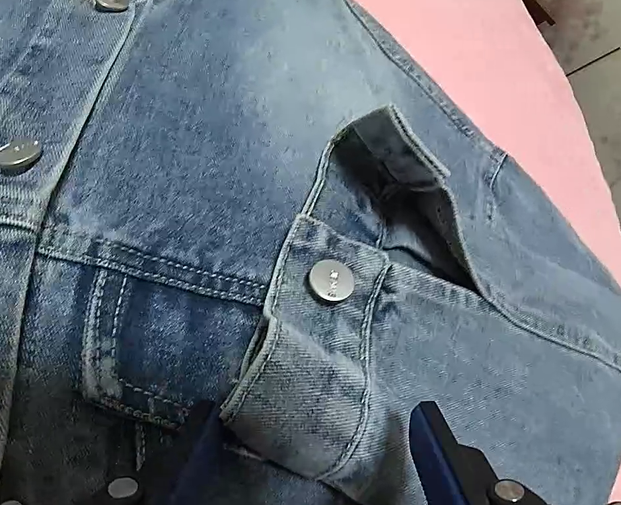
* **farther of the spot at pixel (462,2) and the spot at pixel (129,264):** The spot at pixel (462,2).
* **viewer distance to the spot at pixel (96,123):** 0.115 m.
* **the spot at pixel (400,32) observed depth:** 0.270 m.
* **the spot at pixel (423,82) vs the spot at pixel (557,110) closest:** The spot at pixel (423,82).
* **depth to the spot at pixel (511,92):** 0.368 m.
